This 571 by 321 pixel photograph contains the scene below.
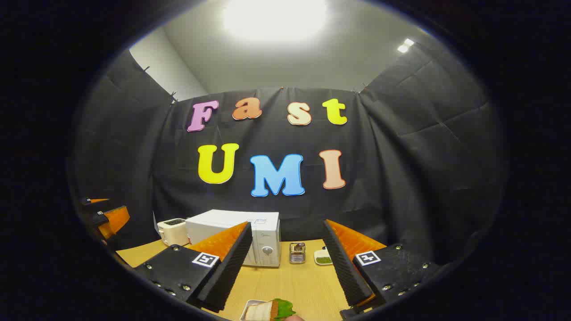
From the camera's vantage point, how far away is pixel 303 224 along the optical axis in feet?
2.730

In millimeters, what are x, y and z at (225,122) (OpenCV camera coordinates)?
(-474, -362, 990)

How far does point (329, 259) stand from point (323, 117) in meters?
1.062

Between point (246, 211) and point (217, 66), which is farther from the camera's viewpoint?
point (217, 66)

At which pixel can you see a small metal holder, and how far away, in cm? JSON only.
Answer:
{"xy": [297, 252], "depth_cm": 50.7}

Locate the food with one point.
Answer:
(267, 310)

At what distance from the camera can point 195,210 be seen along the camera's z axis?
0.816 m

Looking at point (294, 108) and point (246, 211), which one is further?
point (294, 108)

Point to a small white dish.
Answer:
(246, 310)

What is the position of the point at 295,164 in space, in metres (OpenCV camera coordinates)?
(0.061, 0.006, 0.938)

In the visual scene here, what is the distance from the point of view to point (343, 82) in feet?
7.160

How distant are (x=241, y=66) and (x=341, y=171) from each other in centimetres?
249.6

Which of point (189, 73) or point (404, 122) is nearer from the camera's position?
point (404, 122)

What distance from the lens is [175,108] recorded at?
1020 mm

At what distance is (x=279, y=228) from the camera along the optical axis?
0.618m

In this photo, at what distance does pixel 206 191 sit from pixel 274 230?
0.635 metres

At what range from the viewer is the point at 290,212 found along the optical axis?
0.855 meters

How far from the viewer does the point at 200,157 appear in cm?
91.1

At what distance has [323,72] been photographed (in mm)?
1978

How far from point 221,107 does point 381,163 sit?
4.415 feet
